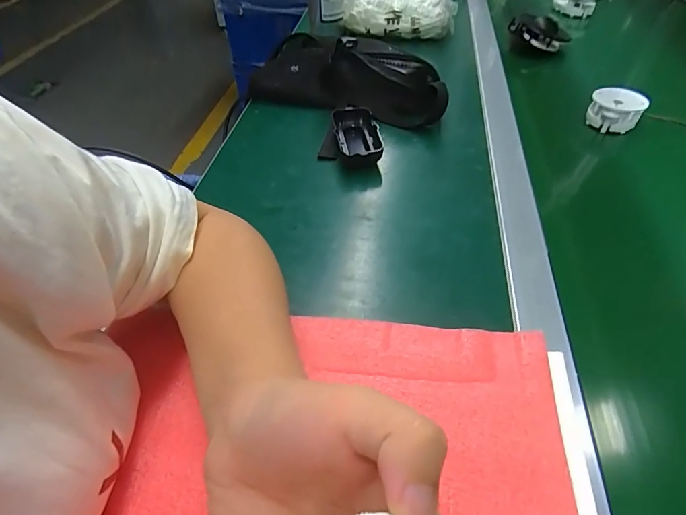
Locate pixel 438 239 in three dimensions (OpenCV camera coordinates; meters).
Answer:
(0.097, -0.018, 0.416)

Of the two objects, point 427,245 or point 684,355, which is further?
point 684,355

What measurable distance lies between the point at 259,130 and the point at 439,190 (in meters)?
0.29

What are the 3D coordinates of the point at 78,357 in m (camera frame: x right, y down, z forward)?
(-0.156, 0.059, 0.231)

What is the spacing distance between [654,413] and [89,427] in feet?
4.52

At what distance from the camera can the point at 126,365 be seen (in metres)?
0.27

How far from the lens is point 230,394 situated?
0.17m

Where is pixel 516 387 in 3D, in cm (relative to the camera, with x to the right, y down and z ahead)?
(12.1, 9.1, 28.3)

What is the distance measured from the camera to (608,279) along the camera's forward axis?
3.632 ft

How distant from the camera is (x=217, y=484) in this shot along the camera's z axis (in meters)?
0.15

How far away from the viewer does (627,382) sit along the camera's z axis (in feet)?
3.72

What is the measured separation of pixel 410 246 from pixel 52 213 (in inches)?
11.86

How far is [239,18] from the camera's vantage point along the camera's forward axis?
1.80 m

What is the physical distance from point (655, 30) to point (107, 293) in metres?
1.42

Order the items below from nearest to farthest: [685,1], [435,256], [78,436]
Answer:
[78,436], [435,256], [685,1]

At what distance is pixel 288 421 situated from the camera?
0.468ft

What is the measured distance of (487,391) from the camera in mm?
284

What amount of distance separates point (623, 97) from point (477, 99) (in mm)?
177

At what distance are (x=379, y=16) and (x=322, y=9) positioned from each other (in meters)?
0.12

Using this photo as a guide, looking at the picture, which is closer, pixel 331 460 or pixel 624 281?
pixel 331 460

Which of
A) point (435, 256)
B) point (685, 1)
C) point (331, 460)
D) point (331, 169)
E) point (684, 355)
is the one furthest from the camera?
point (684, 355)

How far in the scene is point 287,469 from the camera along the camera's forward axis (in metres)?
0.14
